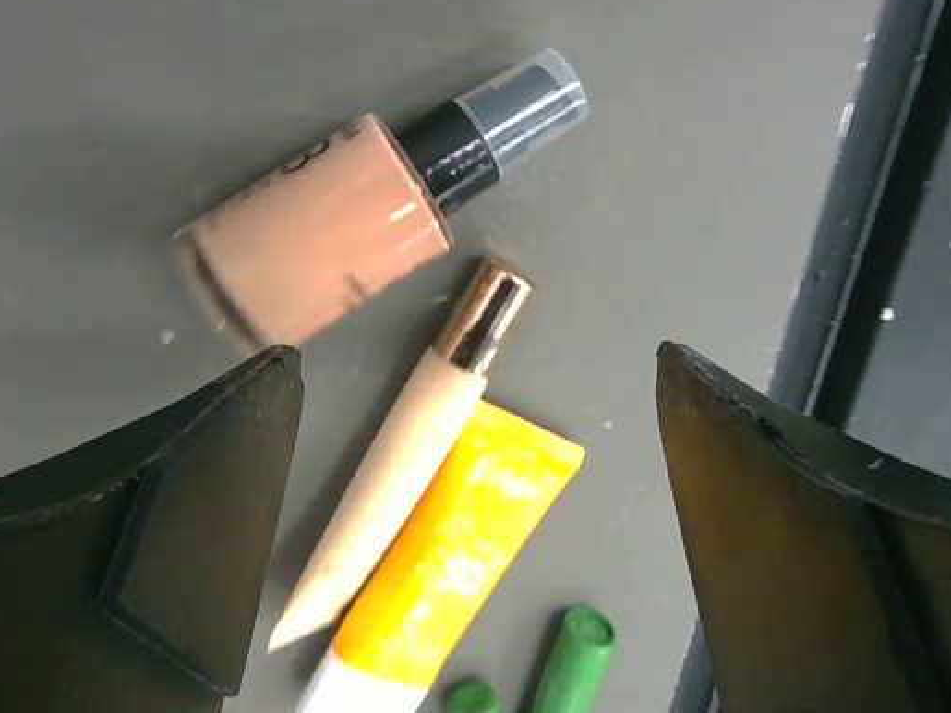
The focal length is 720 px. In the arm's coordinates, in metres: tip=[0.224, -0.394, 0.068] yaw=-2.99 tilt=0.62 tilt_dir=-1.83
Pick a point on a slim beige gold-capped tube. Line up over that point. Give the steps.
Slim beige gold-capped tube: at (444, 390)
Going straight down, the gripper lands at: (425, 284)
Gap right in the picture ≈ 0.001 m
Gap up in the picture ≈ -0.025 m
Picture right, in the arm's axes = (cos(yaw), sin(yaw)) = (cos(-2.99), sin(-2.99)) = (-0.989, -0.151)
Picture up, in the arm's axes = (-sin(yaw), cos(yaw)) = (0.151, -0.989)
Move = gap right × picture right + gap up × picture up = 0.001 × (-0.989, -0.151) + (-0.025) × (0.151, -0.989) = (-0.005, 0.025) m
Target = tip + move = (0.224, -0.394) + (-0.005, 0.025) = (0.219, -0.369) m
Length of the move = √((-0.005)² + 0.025²) = 0.025 m
Lined up already (within 0.02 m)? 0.025 ≥ 0.02, so no
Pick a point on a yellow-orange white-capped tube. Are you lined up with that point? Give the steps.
Yellow-orange white-capped tube: at (505, 471)
Going straight down, the gripper lands at: (425, 284)
Gap right in the picture ≈ 0.020 m
Gap up in the picture ≈ -0.057 m
Picture right, in the arm's axes = (cos(yaw), sin(yaw)) = (cos(-2.99), sin(-2.99)) = (-0.989, -0.151)
Picture up, in the arm's axes = (-sin(yaw), cos(yaw)) = (0.151, -0.989)
Move = gap right × picture right + gap up × picture up = 0.020 × (-0.989, -0.151) + (-0.057) × (0.151, -0.989) = (-0.028, 0.053) m
Target = tip + move = (0.224, -0.394) + (-0.028, 0.053) = (0.196, -0.341) m
Length of the move = √((-0.028)² + 0.053²) = 0.060 m
Lined up (within 0.02 m)? 0.060 ≥ 0.02, so no
